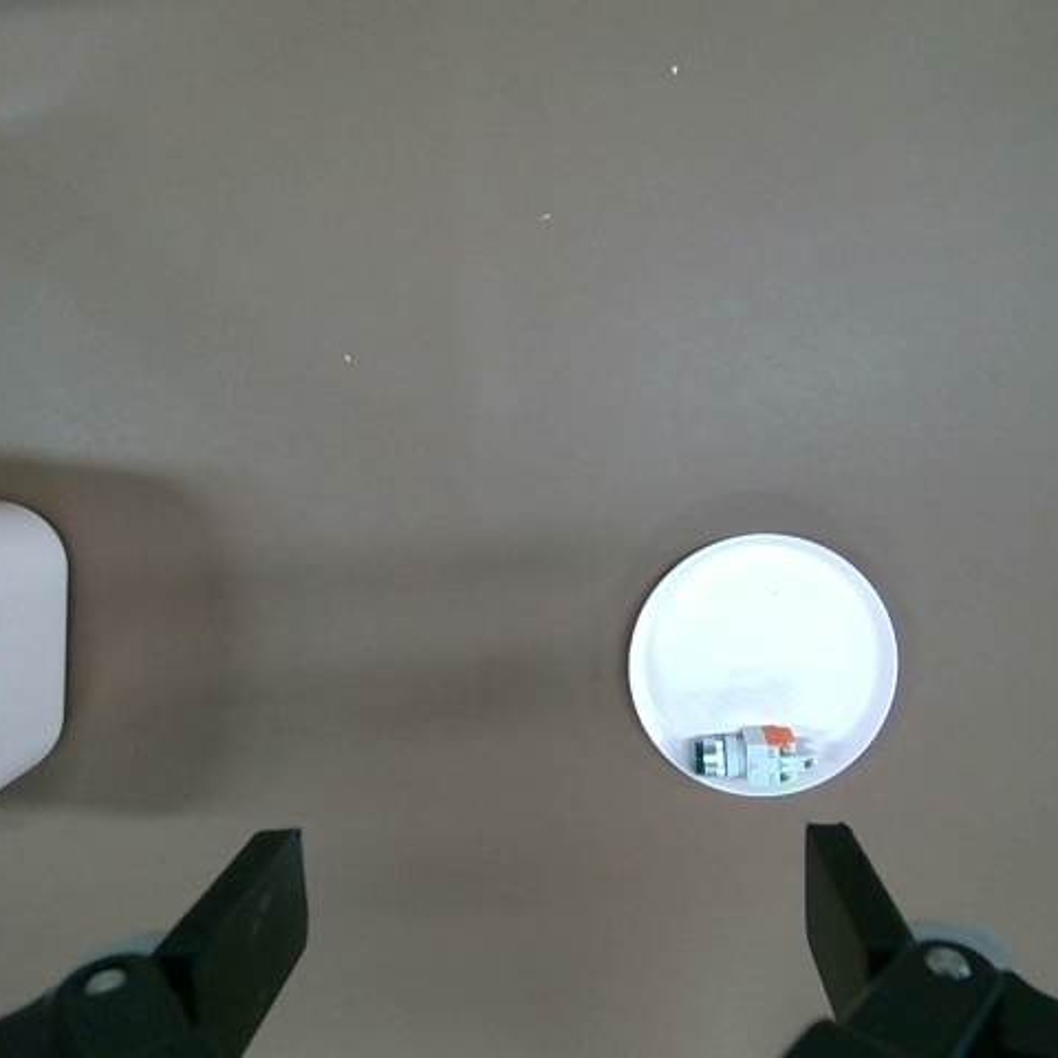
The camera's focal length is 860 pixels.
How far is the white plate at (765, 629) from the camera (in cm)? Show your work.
Actual size: about 18.4 cm
Edges: (629, 664), (895, 664)
Size in pixels = 895 - 629 = 266 px
Distance = focal length * actual size / size in pixels = 860 * 18.4 / 266 = 59.5 cm
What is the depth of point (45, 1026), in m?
0.098
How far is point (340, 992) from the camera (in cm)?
63.4
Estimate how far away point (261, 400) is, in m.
0.594
